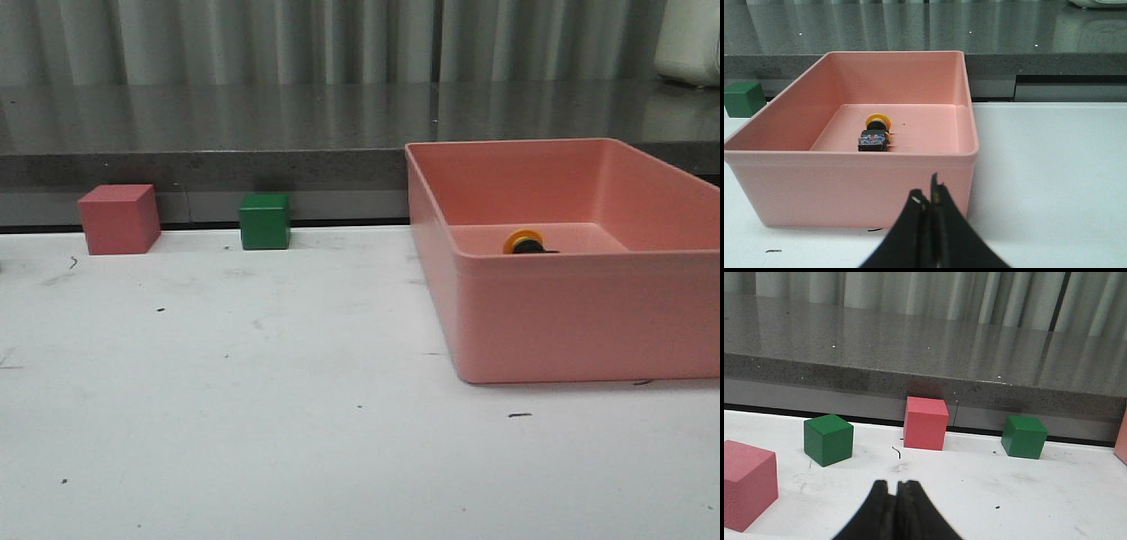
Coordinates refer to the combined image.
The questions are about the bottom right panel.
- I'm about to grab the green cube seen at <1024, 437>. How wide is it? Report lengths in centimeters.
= 6.5
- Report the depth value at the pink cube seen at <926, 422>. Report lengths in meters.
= 0.508
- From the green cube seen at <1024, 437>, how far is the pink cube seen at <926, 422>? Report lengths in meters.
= 0.150
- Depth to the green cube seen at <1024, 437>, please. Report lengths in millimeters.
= 524
